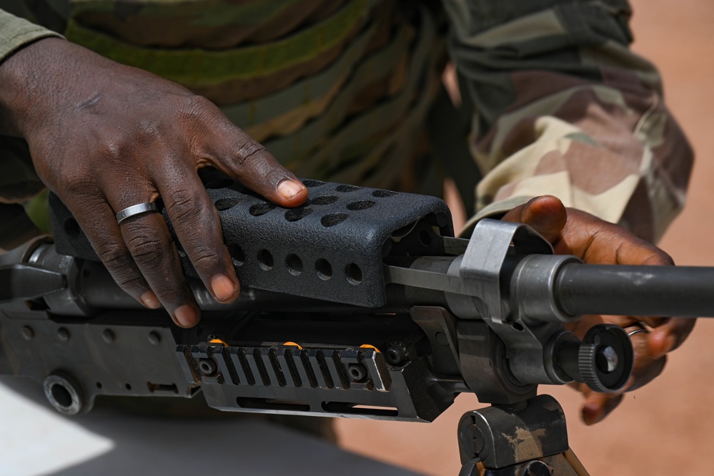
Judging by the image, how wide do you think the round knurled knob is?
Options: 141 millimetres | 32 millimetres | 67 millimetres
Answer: 32 millimetres
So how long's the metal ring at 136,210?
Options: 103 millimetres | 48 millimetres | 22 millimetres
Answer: 22 millimetres
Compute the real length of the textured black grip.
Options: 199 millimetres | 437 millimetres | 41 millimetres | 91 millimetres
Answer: 199 millimetres
